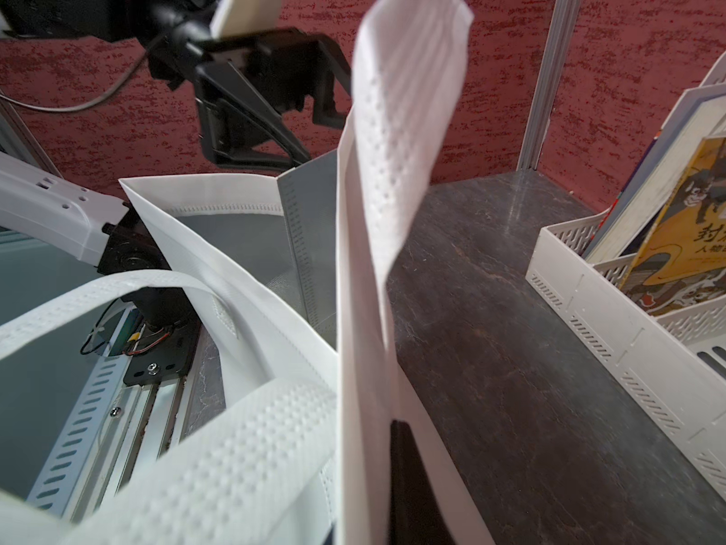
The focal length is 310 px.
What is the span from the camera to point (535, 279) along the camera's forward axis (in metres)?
0.430

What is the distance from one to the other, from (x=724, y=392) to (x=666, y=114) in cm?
43.2

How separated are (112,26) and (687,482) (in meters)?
0.586

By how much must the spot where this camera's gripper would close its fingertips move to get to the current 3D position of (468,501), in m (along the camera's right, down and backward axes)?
(0.087, 0.140, -0.172)

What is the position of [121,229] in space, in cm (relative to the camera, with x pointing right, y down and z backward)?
(-25.5, -4.3, -34.4)

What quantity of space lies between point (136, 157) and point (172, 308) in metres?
0.361

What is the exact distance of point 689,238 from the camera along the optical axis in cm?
27.9

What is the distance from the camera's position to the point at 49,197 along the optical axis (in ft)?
1.047

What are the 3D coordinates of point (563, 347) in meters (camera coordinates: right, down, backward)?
(0.253, 0.087, -0.366)

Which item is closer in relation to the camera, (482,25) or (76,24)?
(76,24)

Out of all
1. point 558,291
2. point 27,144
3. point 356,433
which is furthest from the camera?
point 27,144

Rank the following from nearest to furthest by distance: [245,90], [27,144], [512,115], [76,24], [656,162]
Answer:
1. [245,90]
2. [76,24]
3. [656,162]
4. [27,144]
5. [512,115]

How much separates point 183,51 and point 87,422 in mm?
373

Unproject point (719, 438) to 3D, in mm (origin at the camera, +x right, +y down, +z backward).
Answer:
(303, 131, -239)

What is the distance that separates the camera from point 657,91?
45.0 cm

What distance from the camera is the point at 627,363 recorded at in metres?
0.310

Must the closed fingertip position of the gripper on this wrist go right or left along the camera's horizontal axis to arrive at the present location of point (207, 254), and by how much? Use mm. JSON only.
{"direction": "left", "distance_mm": 82}

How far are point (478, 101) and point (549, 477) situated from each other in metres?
0.662

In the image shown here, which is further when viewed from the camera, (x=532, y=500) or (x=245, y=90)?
(x=532, y=500)

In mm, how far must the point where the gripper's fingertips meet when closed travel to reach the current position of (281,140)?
175

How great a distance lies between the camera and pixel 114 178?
0.630m

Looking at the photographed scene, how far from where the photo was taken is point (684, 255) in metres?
0.293

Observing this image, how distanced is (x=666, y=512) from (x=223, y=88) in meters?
0.457

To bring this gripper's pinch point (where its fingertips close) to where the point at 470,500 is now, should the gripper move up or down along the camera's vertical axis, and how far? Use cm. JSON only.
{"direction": "down", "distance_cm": 14.0}

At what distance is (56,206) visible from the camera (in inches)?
12.50

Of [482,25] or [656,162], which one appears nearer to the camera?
[656,162]

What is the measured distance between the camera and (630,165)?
0.515m
